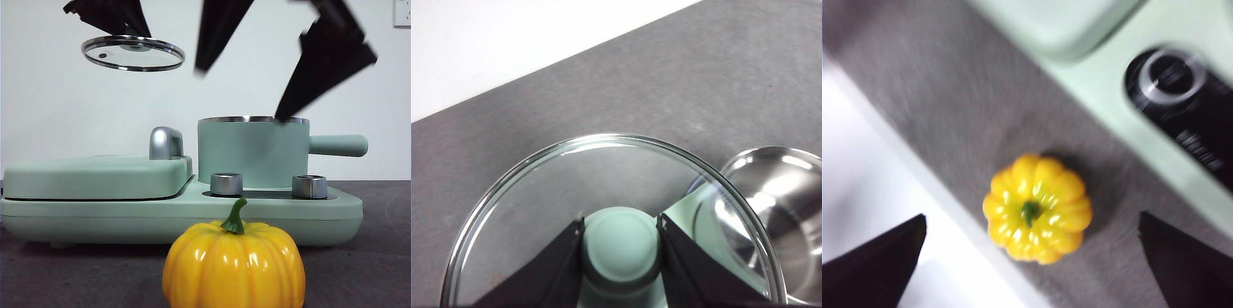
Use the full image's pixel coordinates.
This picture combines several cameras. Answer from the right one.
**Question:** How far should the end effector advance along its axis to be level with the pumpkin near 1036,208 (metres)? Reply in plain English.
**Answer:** The approach-axis offset between the TCP and the pumpkin near 1036,208 is 0.076 metres.

